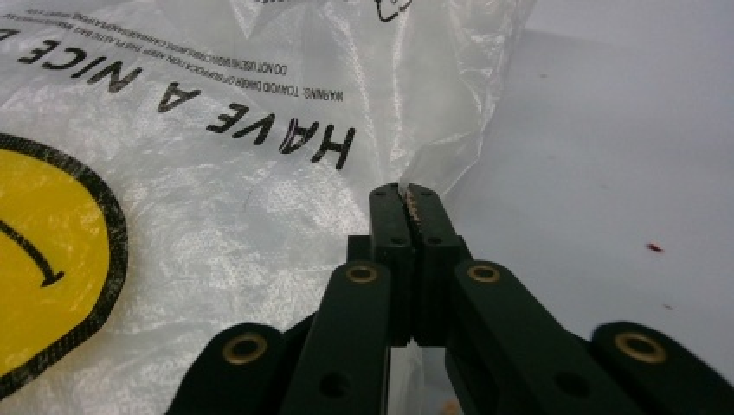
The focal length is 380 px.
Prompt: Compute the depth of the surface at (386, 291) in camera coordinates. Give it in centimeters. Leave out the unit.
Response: 7.1

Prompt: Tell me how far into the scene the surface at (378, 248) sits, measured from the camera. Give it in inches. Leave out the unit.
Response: 3.3

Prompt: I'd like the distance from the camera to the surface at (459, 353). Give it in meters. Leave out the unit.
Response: 0.074

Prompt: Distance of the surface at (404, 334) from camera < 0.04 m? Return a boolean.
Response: False

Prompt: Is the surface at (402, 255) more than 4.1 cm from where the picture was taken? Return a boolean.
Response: True

